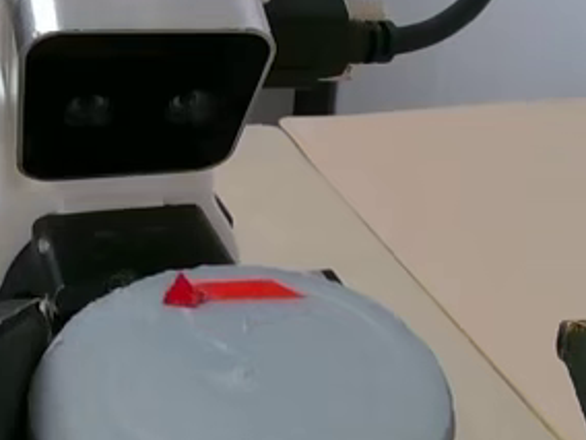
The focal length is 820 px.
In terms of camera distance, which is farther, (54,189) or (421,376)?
(54,189)

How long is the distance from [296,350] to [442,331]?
36.3 cm

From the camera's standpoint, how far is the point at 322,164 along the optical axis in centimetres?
63.0

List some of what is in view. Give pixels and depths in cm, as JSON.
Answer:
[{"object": "lid", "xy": [244, 395], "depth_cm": 8.6}]

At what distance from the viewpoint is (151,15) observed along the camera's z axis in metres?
0.126

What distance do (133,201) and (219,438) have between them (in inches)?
3.51

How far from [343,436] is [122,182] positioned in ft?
0.289

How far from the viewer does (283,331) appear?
9.7 cm

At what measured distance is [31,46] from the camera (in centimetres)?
12.0

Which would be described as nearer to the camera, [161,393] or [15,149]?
[161,393]

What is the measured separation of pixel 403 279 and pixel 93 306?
40.1 cm

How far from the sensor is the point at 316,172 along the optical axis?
618 millimetres

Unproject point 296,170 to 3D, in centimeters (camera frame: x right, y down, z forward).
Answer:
(0.2, -3.7, 61.9)

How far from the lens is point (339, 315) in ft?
0.330

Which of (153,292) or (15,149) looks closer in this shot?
(153,292)

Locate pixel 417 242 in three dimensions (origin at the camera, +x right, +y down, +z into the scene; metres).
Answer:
(0.080, 0.015, 0.532)

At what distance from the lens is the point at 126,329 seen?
0.095 metres

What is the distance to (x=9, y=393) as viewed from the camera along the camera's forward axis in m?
0.080
